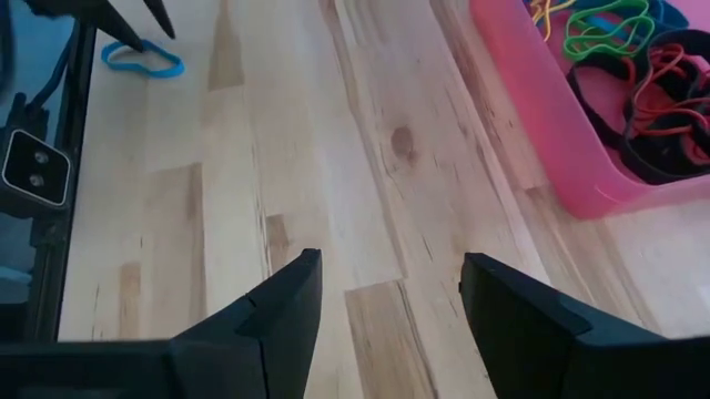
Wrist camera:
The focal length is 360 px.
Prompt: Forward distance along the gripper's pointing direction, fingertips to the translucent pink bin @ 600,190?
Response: around 9.7 cm

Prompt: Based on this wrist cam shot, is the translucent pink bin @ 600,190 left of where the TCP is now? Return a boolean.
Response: false

